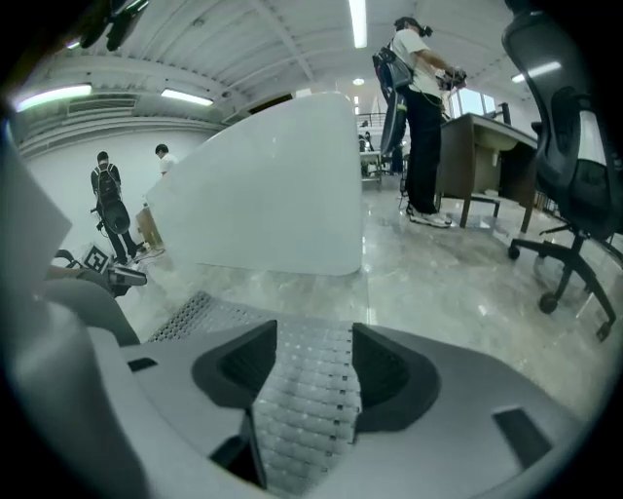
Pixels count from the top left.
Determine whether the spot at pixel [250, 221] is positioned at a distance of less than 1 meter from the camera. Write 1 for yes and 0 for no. 1
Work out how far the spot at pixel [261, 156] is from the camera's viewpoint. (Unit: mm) Roughly 402 millimeters from the viewpoint.
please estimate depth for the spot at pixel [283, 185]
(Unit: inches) It's 17 inches away.
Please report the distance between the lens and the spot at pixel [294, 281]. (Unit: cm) It's about 55 centimeters away.
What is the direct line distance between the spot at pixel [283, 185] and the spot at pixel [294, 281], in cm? ~34 centimeters
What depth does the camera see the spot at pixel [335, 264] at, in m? The depth is 0.51 meters.
